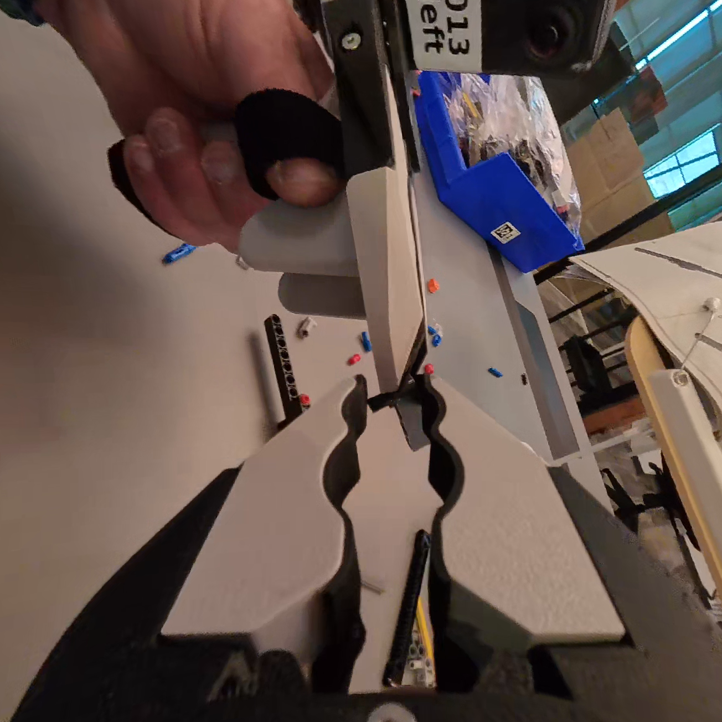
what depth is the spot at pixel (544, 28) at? 18.6 cm
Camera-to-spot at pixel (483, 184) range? 60.4 cm
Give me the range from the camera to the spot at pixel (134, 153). 18.8 cm
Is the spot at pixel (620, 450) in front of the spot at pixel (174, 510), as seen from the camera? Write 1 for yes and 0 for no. 0
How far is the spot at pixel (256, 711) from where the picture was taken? 4.6 cm
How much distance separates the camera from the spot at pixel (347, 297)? 18.1 cm
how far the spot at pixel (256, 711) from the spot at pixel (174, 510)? 17.3 cm
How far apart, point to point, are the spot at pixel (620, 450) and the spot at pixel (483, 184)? 356.9 cm
